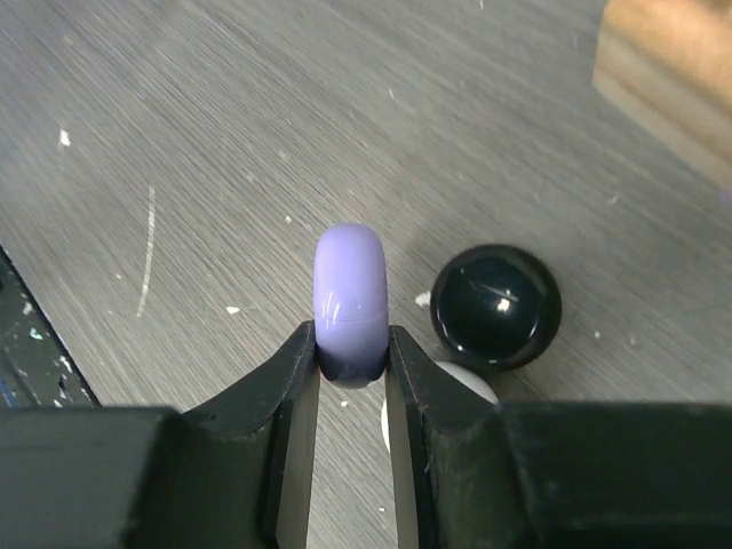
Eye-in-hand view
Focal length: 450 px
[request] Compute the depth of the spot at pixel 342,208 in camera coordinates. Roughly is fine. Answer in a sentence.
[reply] The camera is 215 millimeters from the spot at pixel 342,208.
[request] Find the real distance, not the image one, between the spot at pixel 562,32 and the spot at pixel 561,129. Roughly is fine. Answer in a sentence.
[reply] It's about 39 millimeters.
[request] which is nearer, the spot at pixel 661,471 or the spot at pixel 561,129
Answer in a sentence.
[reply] That would be the spot at pixel 661,471.
